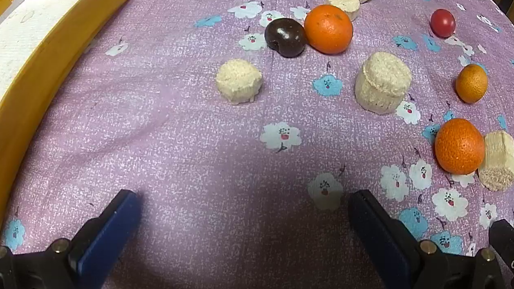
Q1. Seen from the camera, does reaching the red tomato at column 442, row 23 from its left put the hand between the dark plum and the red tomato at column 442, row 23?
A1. Yes.

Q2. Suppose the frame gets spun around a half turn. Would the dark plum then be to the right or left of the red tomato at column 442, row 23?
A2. Right.

